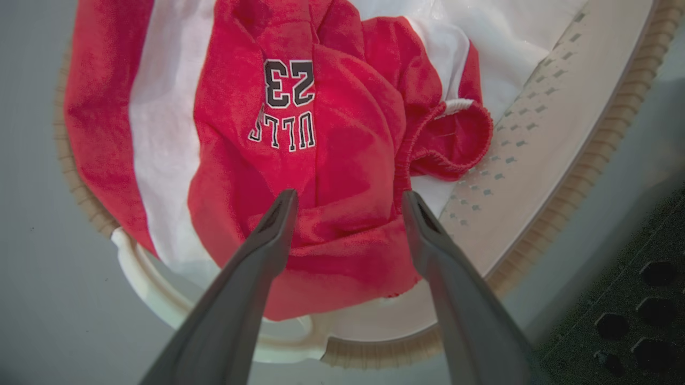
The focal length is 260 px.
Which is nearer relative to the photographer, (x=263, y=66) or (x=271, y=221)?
(x=271, y=221)

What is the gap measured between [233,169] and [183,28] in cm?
9.7

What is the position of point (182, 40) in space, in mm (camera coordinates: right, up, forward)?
(-99, 100, 154)

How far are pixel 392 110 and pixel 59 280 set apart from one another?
1.109 ft

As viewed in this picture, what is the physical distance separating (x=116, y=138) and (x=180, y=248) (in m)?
0.076

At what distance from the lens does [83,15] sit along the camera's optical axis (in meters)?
0.116

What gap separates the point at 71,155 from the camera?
0.426 ft

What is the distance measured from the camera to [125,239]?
13.2cm

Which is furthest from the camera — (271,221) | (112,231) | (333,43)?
(333,43)

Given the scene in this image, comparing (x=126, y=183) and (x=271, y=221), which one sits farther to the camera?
(x=126, y=183)

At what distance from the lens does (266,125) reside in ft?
0.486

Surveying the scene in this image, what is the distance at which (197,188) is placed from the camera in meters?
0.138

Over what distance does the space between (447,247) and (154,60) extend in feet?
0.626

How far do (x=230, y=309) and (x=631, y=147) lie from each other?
0.325 m

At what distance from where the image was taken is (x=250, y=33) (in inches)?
5.89

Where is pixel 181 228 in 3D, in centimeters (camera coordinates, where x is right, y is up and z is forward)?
(-9.1, -1.4, 14.3)

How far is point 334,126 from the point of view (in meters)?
0.148

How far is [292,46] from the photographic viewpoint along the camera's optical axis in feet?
0.490

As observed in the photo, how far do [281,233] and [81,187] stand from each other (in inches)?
5.02

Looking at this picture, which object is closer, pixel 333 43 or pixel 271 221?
pixel 271 221

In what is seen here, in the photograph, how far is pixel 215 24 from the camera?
15.0 centimetres

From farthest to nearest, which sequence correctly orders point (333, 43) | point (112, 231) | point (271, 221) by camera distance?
point (333, 43) → point (112, 231) → point (271, 221)

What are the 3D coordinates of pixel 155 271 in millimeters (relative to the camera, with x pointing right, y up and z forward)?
(-97, -35, 130)
